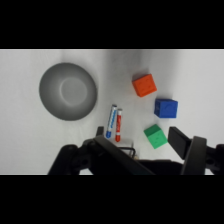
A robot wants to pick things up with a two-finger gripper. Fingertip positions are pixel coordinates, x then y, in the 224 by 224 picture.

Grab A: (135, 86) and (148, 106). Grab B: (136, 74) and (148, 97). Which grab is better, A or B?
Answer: B

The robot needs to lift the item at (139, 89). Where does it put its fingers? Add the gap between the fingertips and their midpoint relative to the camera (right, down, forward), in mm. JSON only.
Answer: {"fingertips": [[138, 74], [147, 96]], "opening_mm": 80, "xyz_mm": [101, -92, 398]}

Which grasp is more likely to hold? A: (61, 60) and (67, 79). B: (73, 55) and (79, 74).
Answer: A

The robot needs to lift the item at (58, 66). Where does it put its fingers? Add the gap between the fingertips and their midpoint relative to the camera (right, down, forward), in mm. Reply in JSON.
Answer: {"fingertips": [[39, 98], [62, 90]], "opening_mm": 83, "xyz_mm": [-201, -63, 396]}

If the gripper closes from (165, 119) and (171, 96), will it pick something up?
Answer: Yes

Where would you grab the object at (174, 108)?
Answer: [[163, 118], [165, 97]]

